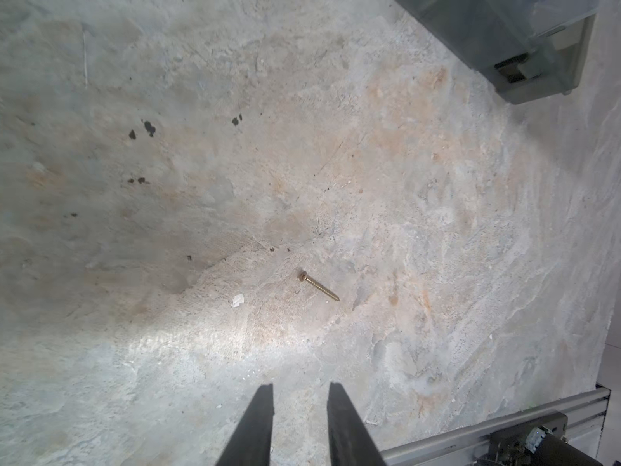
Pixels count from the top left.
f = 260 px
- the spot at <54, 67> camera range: 12.2 cm
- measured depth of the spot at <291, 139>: 17.8 cm
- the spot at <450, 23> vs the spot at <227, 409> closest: The spot at <227, 409>
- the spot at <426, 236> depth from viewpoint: 24.7 cm
